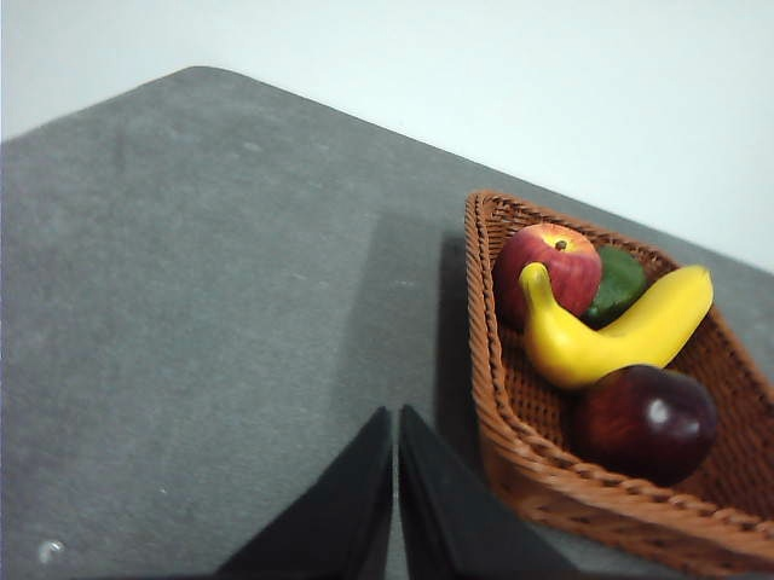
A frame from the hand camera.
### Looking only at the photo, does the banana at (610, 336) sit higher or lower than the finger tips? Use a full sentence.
In the photo, the banana at (610, 336) appears higher than the finger tips.

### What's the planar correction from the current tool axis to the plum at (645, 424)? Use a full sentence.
To line the gripper up with the plum at (645, 424), it should move 11.8 centimeters right and 8.2 centimeters down.

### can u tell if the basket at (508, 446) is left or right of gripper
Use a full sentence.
To reach the basket at (508, 446), the hand has to go right.

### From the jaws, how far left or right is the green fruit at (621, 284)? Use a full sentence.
Lining my fingers up with the green fruit at (621, 284) takes a sideways move of 15.8 centimeters right.

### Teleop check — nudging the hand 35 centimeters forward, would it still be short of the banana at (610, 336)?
Nope

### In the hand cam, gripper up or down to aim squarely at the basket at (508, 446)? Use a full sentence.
To aim directly at the basket at (508, 446), the end effector must shift, in its own camera frame, down.

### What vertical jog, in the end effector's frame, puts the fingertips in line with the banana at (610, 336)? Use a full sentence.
The TCP, moving up or down in gripper coordinates to center on the banana at (610, 336), needs to go 7.2 centimeters down.

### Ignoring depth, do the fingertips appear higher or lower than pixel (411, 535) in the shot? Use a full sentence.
The fingertips are higher in the shot.

